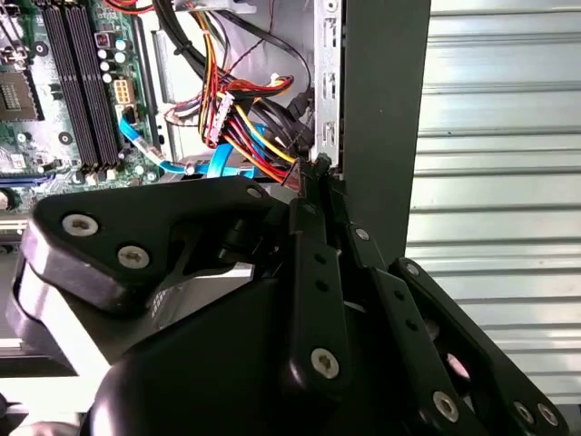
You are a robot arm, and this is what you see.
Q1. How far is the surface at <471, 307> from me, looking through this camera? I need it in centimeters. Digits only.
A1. 42.5

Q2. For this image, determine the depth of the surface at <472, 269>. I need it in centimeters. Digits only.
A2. 40.5

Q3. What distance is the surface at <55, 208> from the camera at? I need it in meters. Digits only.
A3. 0.071

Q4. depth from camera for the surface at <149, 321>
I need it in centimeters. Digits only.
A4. 7.3

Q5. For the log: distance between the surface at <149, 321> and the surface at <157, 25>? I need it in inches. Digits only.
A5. 11.8

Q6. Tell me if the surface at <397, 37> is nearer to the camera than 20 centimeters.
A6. yep

